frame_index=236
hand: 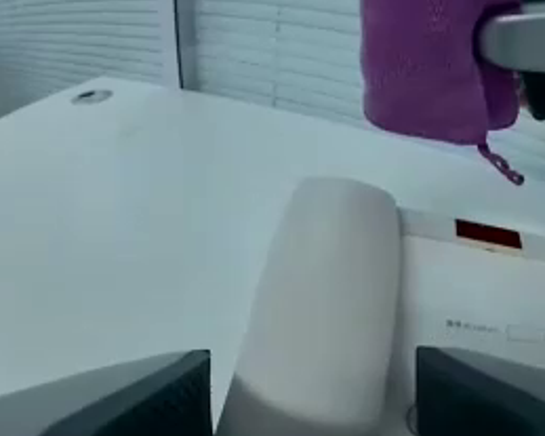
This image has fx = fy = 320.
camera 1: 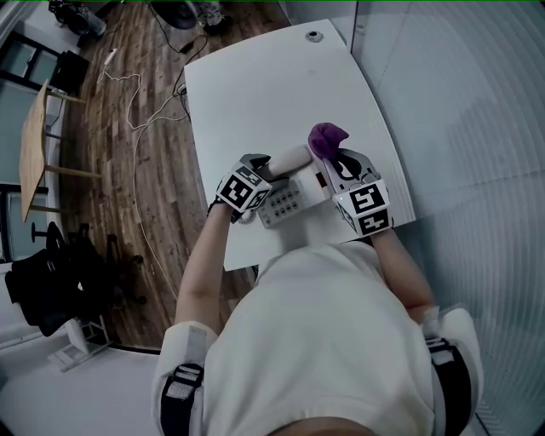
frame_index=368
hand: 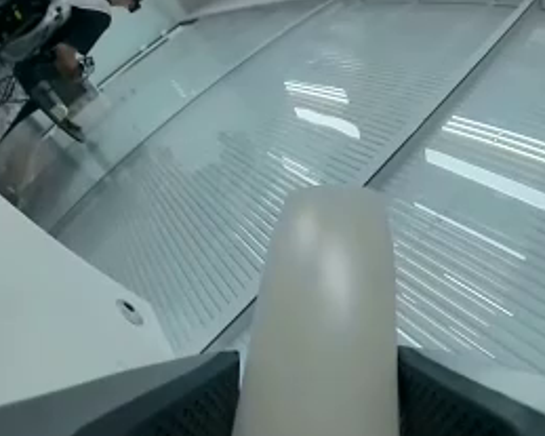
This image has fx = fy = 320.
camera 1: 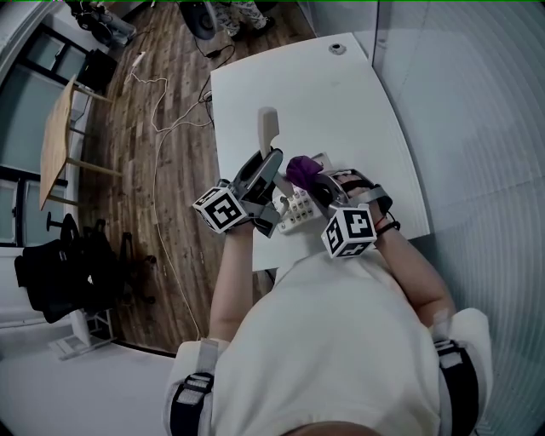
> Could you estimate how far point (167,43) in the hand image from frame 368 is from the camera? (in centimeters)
307.4
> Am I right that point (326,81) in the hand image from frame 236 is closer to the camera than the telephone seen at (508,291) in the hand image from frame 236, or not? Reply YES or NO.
NO.
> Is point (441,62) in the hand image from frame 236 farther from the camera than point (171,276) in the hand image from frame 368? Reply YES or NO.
NO.
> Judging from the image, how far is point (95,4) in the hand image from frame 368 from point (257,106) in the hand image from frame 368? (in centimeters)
83.5
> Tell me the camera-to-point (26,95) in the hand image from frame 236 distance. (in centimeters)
78.0
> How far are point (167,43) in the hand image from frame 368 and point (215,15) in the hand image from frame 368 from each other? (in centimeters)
59.2
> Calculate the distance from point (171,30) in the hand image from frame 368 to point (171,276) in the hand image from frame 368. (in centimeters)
398.6
